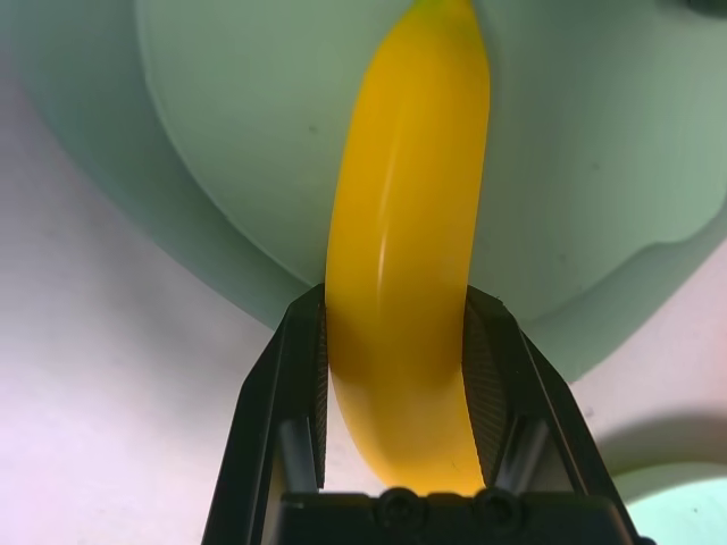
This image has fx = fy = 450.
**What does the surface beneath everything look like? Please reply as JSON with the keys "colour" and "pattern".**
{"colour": "pale whitish-pink", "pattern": "plain"}

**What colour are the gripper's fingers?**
Black

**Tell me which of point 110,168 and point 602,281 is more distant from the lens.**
Point 602,281.

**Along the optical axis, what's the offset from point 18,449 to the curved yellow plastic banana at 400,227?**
About -1.8 in.

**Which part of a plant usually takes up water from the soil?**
The roots

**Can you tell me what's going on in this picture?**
A black gripper has its fingers on either side of a shiny yellow toy-like banana, above a pale green dish on a light surface.

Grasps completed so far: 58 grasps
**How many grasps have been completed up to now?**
58 grasps

